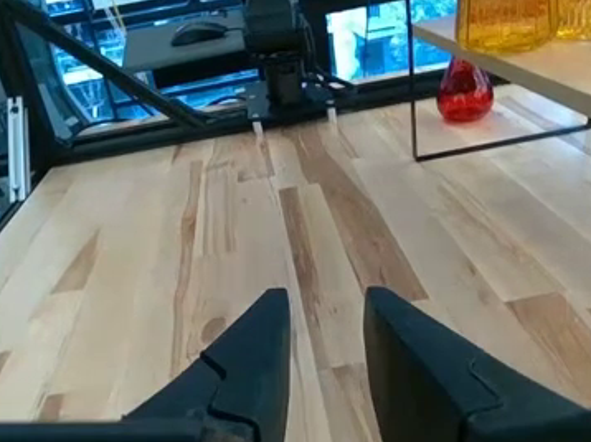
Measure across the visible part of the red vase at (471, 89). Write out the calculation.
Real span ~ 6.5 cm
Edges: (439, 89), (492, 89)
Span in pixels = 492 - 439 = 53 px
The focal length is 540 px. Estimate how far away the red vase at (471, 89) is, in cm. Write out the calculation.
Distance from the camera = focal length * real span / span in pixels = 540 * 6.5 / 53 = 66.2 cm
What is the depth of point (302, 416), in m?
0.30
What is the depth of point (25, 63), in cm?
71.9
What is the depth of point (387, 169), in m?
0.59
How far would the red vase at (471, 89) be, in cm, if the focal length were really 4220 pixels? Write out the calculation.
Distance from the camera = focal length * real span / span in pixels = 4220 * 6.5 / 53 = 517.5 cm
